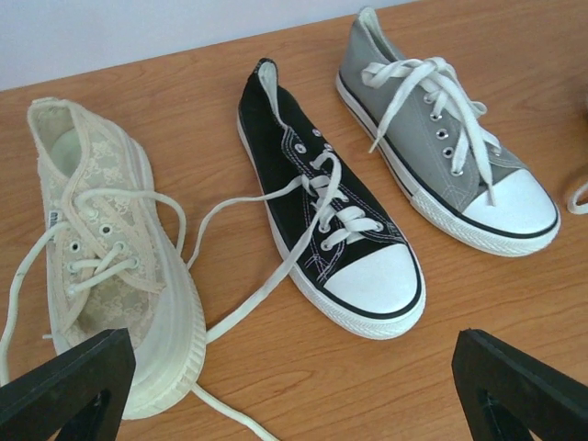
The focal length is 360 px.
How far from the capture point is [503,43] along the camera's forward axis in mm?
411

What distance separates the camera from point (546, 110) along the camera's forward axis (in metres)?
0.365

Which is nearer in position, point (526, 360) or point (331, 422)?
point (526, 360)

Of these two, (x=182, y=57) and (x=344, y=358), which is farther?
(x=182, y=57)

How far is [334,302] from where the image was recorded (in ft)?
0.827

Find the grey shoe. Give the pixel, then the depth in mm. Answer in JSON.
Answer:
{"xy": [442, 138], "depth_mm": 289}

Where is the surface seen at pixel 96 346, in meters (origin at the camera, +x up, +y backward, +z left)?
(-0.028, -0.080, 0.044)

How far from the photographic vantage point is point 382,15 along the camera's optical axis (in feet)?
1.436

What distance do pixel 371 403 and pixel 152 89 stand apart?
369 mm

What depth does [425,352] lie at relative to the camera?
0.264m

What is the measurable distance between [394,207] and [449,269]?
0.228 feet

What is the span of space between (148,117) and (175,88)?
0.046 metres

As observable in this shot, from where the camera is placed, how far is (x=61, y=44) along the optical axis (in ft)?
1.214

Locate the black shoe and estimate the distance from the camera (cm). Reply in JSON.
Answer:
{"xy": [322, 210], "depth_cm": 25.9}

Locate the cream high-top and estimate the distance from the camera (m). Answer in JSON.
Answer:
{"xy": [109, 285], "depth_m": 0.240}

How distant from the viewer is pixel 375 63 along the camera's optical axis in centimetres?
30.4

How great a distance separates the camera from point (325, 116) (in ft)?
1.204

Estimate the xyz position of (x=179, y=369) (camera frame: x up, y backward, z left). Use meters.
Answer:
(-0.092, -0.223, 0.069)

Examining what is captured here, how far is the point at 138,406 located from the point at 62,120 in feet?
0.704
